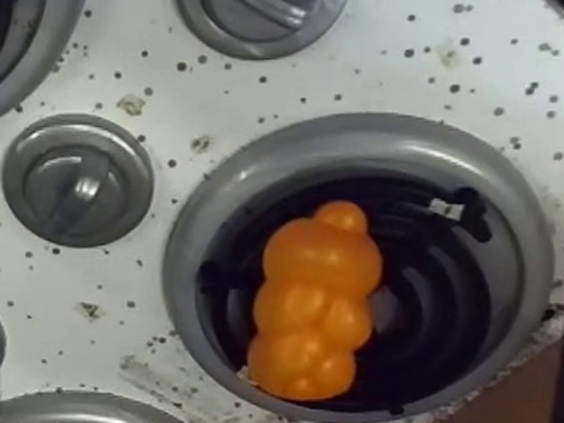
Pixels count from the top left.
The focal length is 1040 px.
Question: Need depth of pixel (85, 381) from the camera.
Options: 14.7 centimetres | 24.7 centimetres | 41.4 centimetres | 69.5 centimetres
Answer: 41.4 centimetres

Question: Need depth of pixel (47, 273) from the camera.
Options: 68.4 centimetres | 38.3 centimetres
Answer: 38.3 centimetres

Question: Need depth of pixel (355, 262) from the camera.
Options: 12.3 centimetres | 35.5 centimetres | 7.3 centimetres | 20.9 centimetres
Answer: 35.5 centimetres

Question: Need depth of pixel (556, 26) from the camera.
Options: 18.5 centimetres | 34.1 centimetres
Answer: 34.1 centimetres

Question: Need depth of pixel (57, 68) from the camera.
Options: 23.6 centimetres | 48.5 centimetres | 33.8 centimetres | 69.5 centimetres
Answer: 33.8 centimetres

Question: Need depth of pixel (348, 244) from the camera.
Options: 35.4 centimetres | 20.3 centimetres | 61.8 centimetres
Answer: 35.4 centimetres

